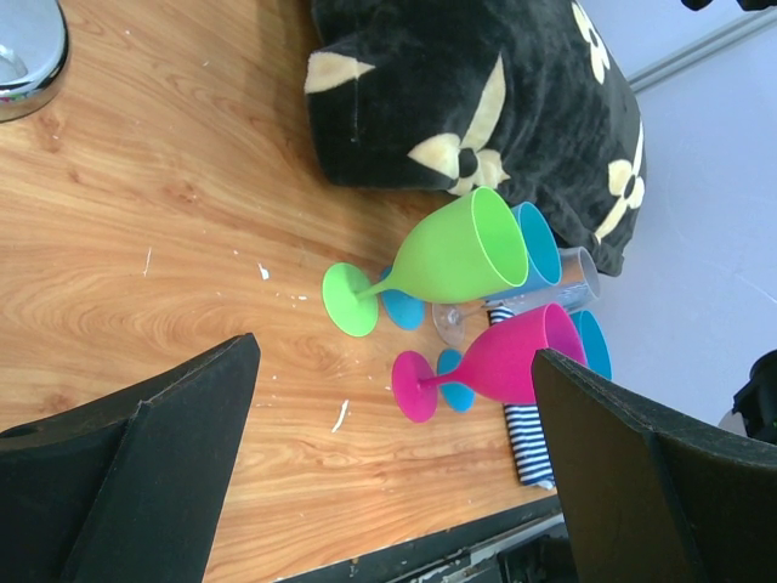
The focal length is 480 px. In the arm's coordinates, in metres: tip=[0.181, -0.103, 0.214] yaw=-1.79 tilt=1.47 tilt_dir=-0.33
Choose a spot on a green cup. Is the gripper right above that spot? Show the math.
Green cup: pixel (465, 254)
Spot straight below the gripper: (117, 448)
Offset right in the image ≈ 0.135 m
Offset up in the image ≈ 0.142 m
Image right, in the arm's axes = (cos(yaw), sin(yaw)) = (cos(-1.79), sin(-1.79)) = (-0.217, -0.976)
Image up, in the arm's axes = (-sin(yaw), cos(yaw)) = (0.976, -0.217)
Move = offset right × image right + offset up × image up = 0.135 × (-0.217, -0.976) + 0.142 × (0.976, -0.217) = (0.109, -0.163) m
New position = tip + move = (0.181, -0.103) + (0.109, -0.163) = (0.290, -0.266) m
Length of the move = √(0.109² + (-0.163)²) = 0.196 m
Lined up (within 0.02 m)? 0.196 ≥ 0.02, so no
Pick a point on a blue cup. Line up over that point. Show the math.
Blue cup: pixel (538, 236)
Spot straight below the gripper: (117, 448)
Offset right in the image ≈ 0.262 m
Offset up in the image ≈ 0.232 m
Image right, in the arm's axes = (cos(yaw), sin(yaw)) = (cos(-1.79), sin(-1.79)) = (-0.217, -0.976)
Image up, in the arm's axes = (-sin(yaw), cos(yaw)) = (0.976, -0.217)
Move = offset right × image right + offset up × image up = 0.262 × (-0.217, -0.976) + 0.232 × (0.976, -0.217) = (0.170, -0.306) m
New position = tip + move = (0.181, -0.103) + (0.170, -0.306) = (0.351, -0.409) m
Length of the move = √(0.170² + (-0.306)²) = 0.350 m
Lined up before moving (within 0.02 m)? 0.350 ≥ 0.02, so no
